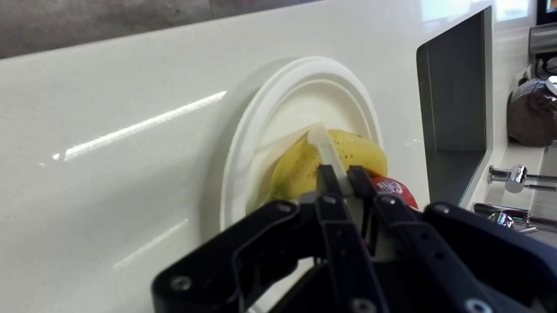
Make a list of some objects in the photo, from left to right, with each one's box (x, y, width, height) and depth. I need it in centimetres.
white plate: [220, 57, 163, 254]; 27.7 cm
chrome faucet: [473, 203, 84, 30]; 73.1 cm
chrome faucet: [488, 165, 69, 28]; 83.8 cm

